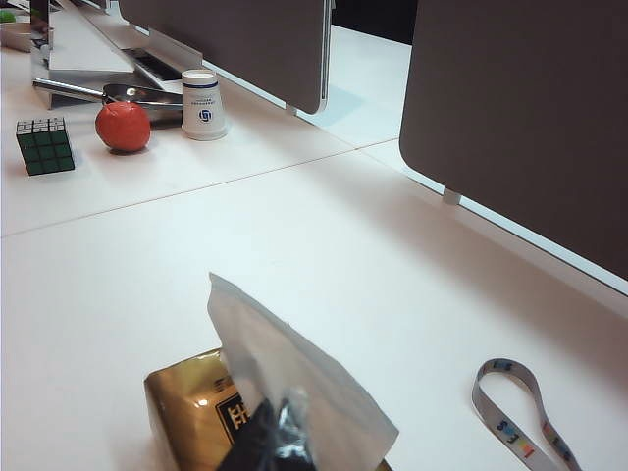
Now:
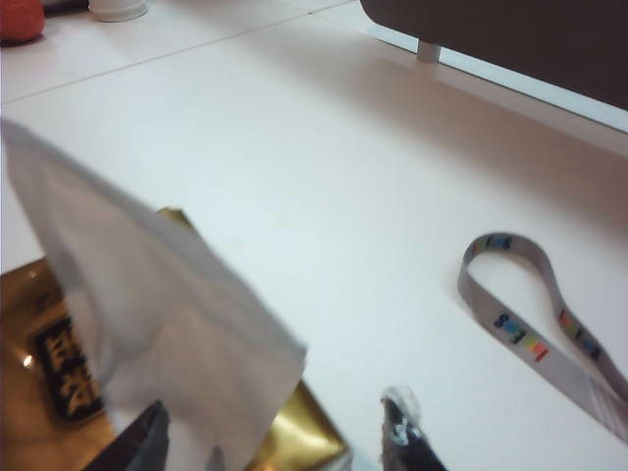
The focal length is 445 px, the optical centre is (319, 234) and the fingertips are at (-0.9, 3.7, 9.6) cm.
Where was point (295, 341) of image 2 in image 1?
[388, 424]
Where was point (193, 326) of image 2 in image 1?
[325, 410]
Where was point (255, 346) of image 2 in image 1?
[364, 428]
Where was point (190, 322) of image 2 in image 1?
[323, 409]
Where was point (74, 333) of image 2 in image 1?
[245, 406]
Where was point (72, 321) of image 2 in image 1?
[242, 399]
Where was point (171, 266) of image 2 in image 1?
[315, 373]
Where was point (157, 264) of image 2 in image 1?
[306, 371]
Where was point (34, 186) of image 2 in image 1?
[229, 316]
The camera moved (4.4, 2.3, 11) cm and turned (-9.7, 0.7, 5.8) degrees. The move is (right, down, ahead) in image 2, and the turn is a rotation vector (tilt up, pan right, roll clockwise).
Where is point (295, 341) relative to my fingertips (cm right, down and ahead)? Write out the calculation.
Match in image 1: (388, 424)
Lens distortion: small
Without the rotation = (388, 424) rotated by (9.7, -0.7, -5.8) degrees = (393, 333)
Disparity in x = 393 - 295 = 98 px
Pixels from centre = 393 - 319 = 74 px
Depth = (focal length * move right - pixels from centre * move ahead) / disparity = (445 * 4.4 - 74 * 11) / 98 = (1958 - 814) / 98 = 1144 / 98 = 11.7 cm
Right of the camera = (x - centre x) * depth / focal length = (295 - 319) * 11.7 / 445 = -0.6 cm
Down from the camera = (y - centre y) * depth / focal length = (341 - 234) * 11.7 / 445 = 2.8 cm
Offset = (right, down, depth) - fingertips = (-0.6, 2.8, 11.7) - (-0.9, 3.7, 9.6) = (0.3, -0.9, 2.1) cm
Would the fingertips close on that exact spot? no
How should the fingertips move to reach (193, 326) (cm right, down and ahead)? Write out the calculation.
Match in image 1: (325, 410)
Lens distortion: small
Without the rotation = (325, 410) rotated by (9.7, -0.7, -5.8) degrees = (333, 327)
Disparity in x = 333 - 193 = 140 px
Pixels from centre = 333 - 319 = 14 px
Depth = (focal length * move right - pixels from centre * move ahead) / disparity = (445 * 4.4 - 14 * 11) / 140 = (1958 - 154) / 140 = 1804 / 140 = 12.9 cm
Right of the camera = (x - centre x) * depth / focal length = (193 - 319) * 12.9 / 445 = -3.7 cm
Down from the camera = (y - centre y) * depth / focal length = (326 - 234) * 12.9 / 445 = 2.7 cm
Offset = (right, down, depth) - fingertips = (-3.7, 2.7, 12.9) - (-0.9, 3.7, 9.6) = (-2.8, -1.0, 3.3) cm
Would the fingertips close on that exact spot? no
